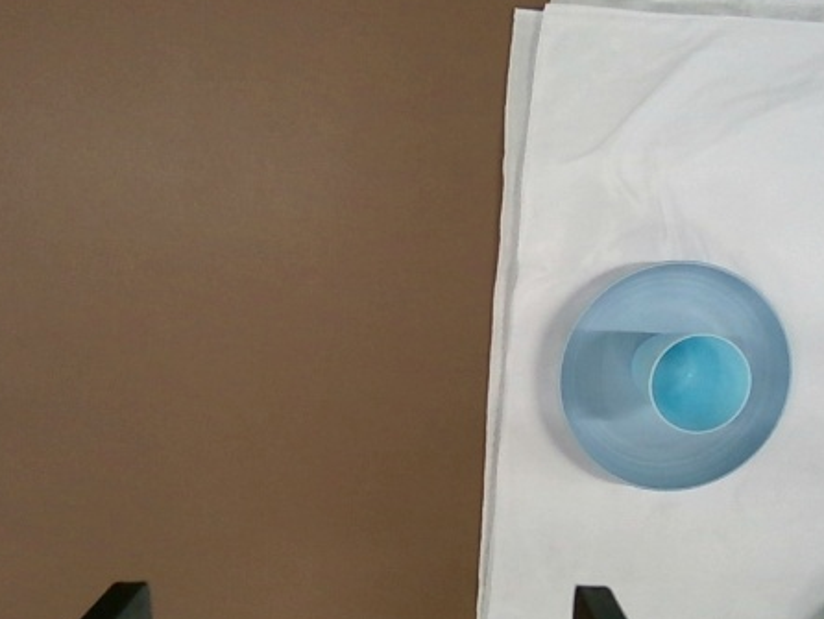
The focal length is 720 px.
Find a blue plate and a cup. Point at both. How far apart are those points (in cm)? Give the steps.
Blue plate: pixel (666, 298), depth ≈ 60.9 cm
Cup: pixel (693, 377), depth ≈ 58.3 cm
Difference in the image plane ≈ 6.8 cm
Depth difference = 60.9 − 58.3 = 2.6 cm
Straight-line distance = √(difference in the image plane² + depth difference²) = √(6.8² + 2.6²) = 7.3 cm
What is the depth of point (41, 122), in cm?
59.7
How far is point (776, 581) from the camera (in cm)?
65.4
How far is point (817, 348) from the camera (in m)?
0.620
